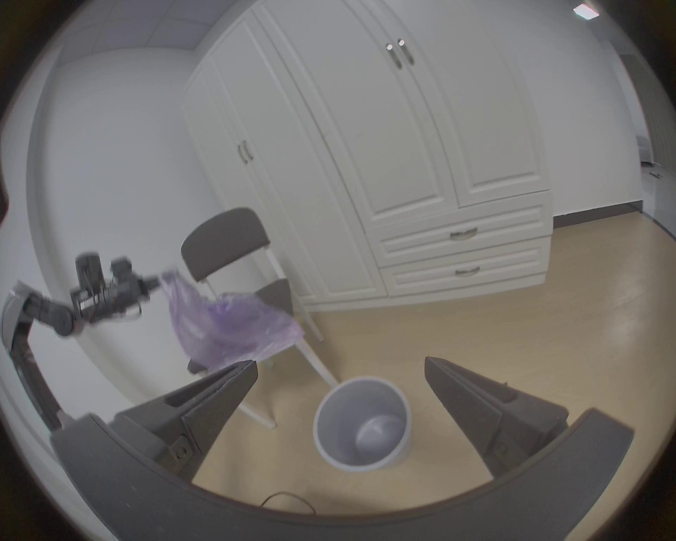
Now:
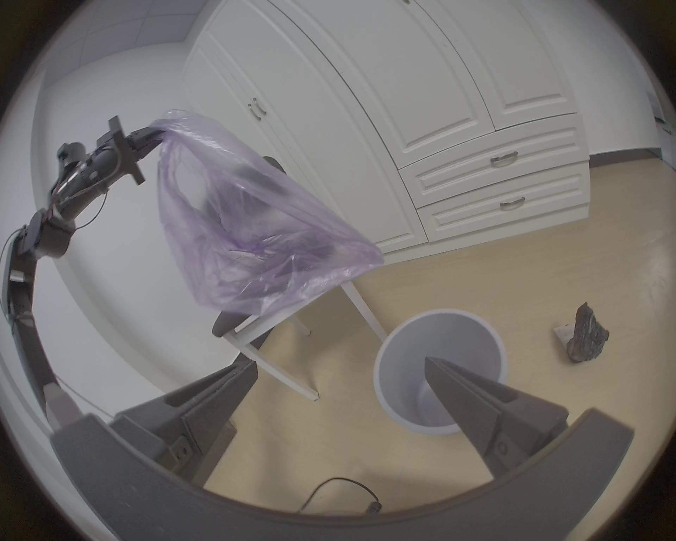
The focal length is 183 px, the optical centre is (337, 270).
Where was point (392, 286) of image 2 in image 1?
[351, 332]
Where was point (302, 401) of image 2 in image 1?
[261, 429]
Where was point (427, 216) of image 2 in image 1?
[388, 275]
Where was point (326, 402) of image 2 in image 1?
[282, 432]
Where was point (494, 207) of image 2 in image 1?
[450, 273]
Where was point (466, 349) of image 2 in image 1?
[393, 407]
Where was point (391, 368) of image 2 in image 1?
[330, 416]
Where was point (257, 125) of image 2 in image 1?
[244, 168]
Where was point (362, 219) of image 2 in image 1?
[330, 269]
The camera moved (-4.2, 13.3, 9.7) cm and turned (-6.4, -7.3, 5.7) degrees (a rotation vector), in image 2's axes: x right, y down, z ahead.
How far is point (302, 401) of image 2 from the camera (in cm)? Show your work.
In image 1: (261, 429)
Lens distortion: too large to triangulate
Estimated depth: about 60.4 cm
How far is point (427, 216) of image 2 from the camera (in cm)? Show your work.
In image 1: (388, 275)
Lens distortion: too large to triangulate
Estimated depth: about 73.3 cm
